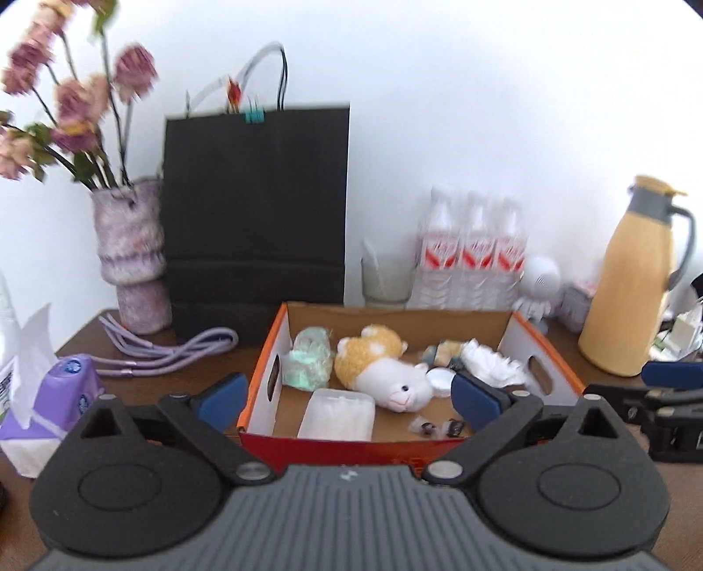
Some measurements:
Query: I'm about to grab the green packet near (307,358). How wide is it?
Result: 0.05 m
Query: From the image, estimate how long the green packet near (307,358) really is.
Result: 0.07 m
Query: Which is closer to the camera if you compare the black paper bag near (254,207) and the cardboard box near (266,351)?
Result: The cardboard box
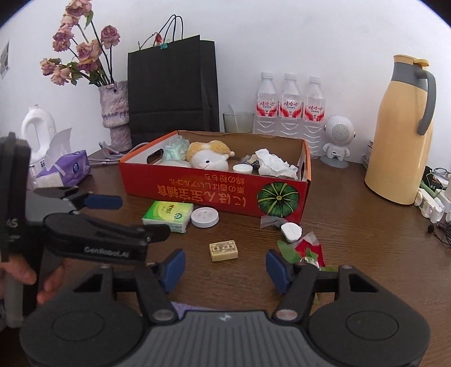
Query: Which is closer to the camera if you compare the black paper bag near (172,90) and the purple tissue pack near (68,169)?
Result: The purple tissue pack
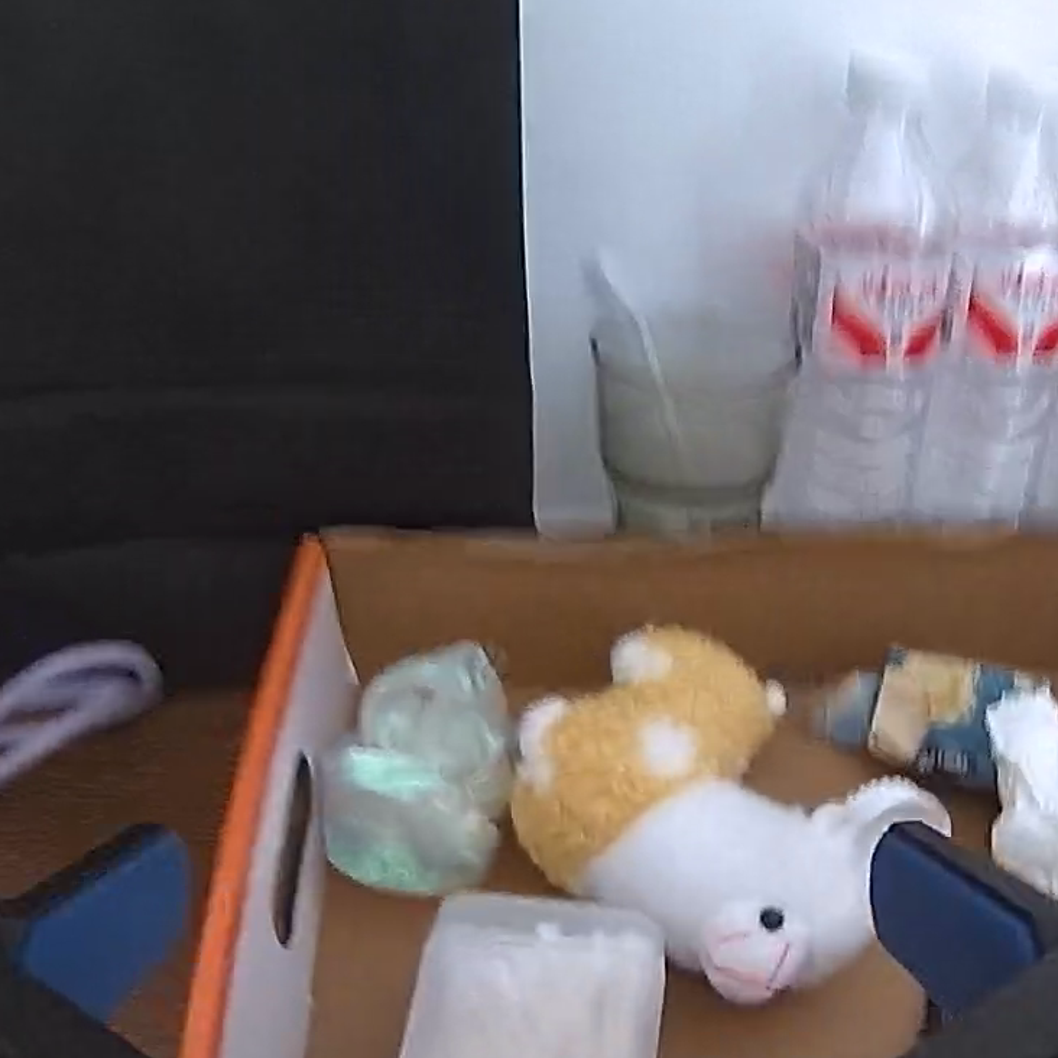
Query: Which is closer to the camera if you compare the snack packet near (919,713) and the greenish wrapper near (428,756)?
Result: The greenish wrapper
